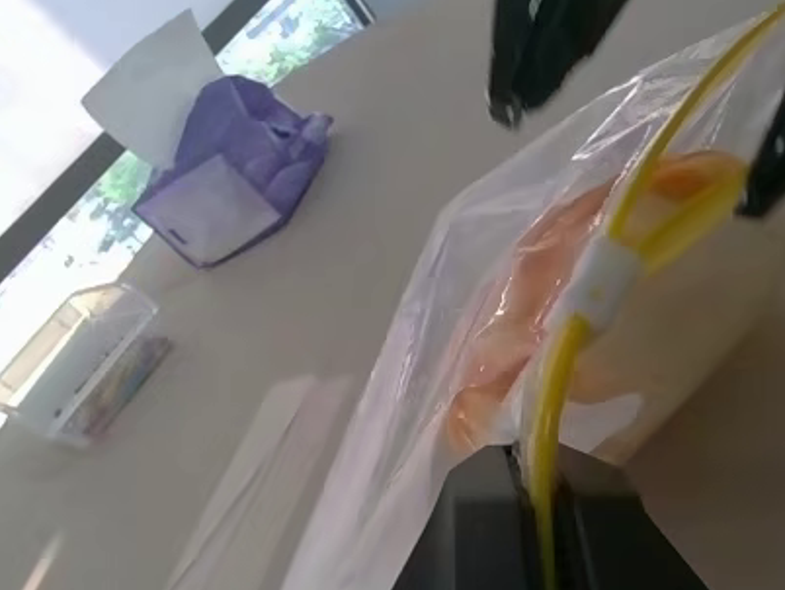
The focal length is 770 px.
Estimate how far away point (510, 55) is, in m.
0.097
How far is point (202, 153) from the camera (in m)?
0.460
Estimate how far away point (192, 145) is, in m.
0.467
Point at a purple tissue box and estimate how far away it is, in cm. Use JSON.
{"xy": [239, 178], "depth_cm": 46.4}
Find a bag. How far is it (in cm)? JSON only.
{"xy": [459, 397], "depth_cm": 17.0}
